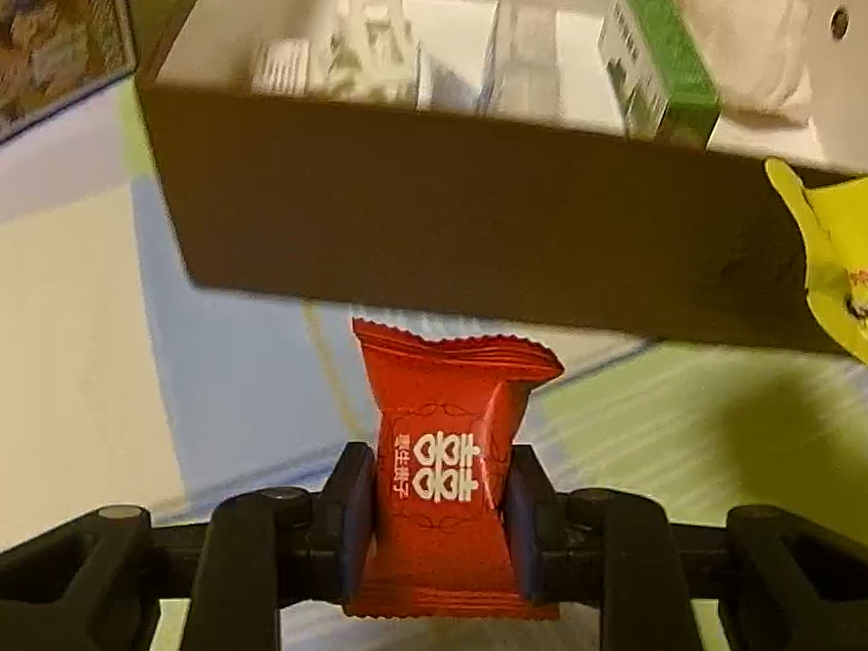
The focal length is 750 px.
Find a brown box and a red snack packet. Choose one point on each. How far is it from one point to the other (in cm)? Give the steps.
Brown box: at (290, 196), depth ≈ 26.5 cm
Red snack packet: at (452, 401), depth ≈ 14.5 cm
Gap across the image ≈ 7.8 cm
Depth gap = 26.5 - 14.5 = 12.0 cm
Total distance = √(gap across the image² + depth gap²) = √(7.8² + 12.0²) = 14.3 cm
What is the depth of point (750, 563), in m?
0.082
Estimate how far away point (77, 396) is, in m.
0.285
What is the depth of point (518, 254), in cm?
28.3
